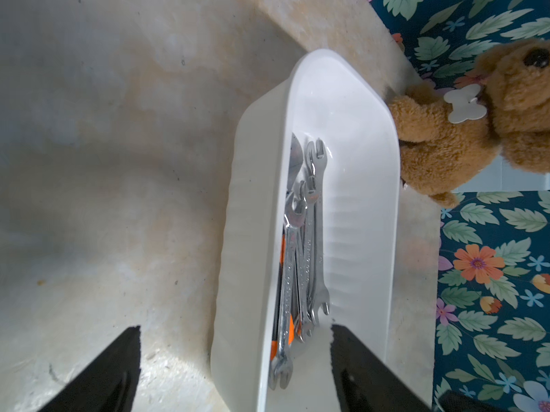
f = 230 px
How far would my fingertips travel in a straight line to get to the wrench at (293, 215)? Roughly 12.9cm
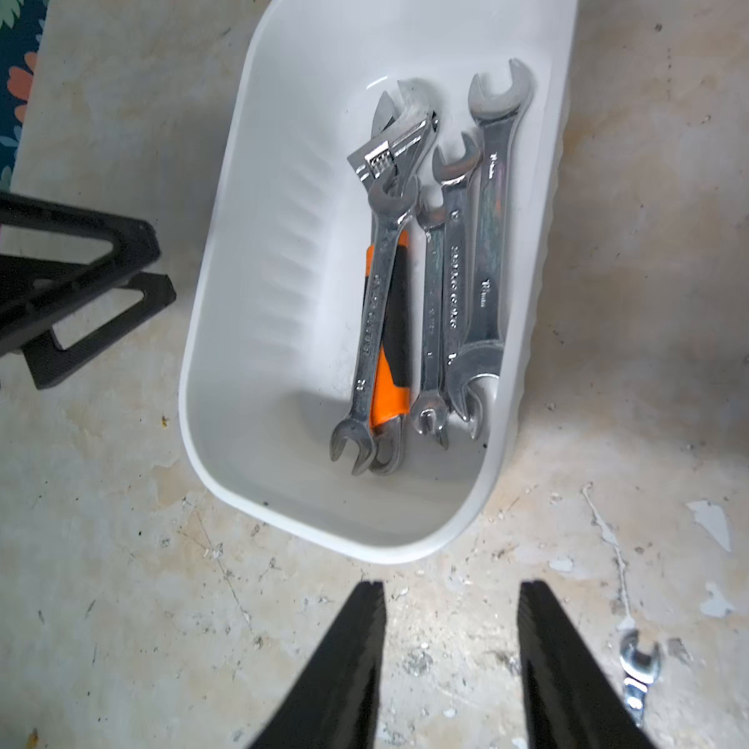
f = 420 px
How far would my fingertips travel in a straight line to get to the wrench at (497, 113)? Roughly 21.3cm
